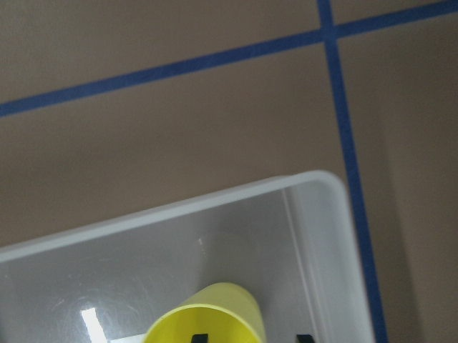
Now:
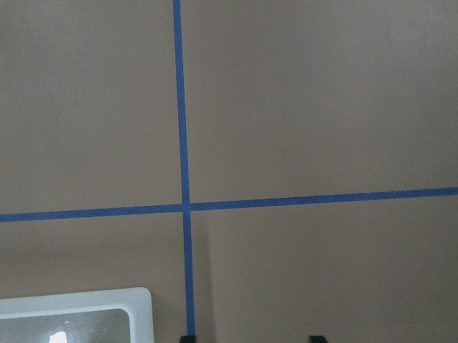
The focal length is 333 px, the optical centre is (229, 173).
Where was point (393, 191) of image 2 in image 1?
out of view
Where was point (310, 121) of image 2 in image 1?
out of view
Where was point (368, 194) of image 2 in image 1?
out of view
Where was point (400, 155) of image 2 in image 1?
out of view
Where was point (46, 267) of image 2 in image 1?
[117, 160]
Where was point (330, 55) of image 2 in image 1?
out of view
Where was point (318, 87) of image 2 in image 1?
out of view
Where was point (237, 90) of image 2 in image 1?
out of view
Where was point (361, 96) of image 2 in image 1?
out of view
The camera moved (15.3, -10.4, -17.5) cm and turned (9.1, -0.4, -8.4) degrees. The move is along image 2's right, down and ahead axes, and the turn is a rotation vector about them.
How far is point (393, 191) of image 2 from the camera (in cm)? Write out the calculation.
Same point in image 1: out of view, so can't triangulate
Estimated depth ≈ 42.8 cm
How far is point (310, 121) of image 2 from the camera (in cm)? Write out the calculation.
Same point in image 1: out of view, so can't triangulate
Estimated depth ≈ 43.6 cm
